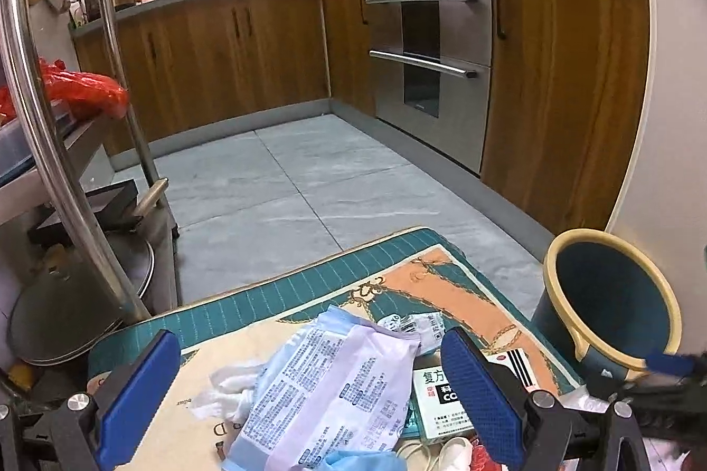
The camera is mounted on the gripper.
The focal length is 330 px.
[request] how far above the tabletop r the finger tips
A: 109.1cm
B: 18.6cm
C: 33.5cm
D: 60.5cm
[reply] B: 18.6cm
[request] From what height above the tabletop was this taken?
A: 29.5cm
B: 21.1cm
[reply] A: 29.5cm
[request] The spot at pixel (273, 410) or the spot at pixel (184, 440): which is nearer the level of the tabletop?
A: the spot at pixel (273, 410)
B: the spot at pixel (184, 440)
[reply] B: the spot at pixel (184, 440)
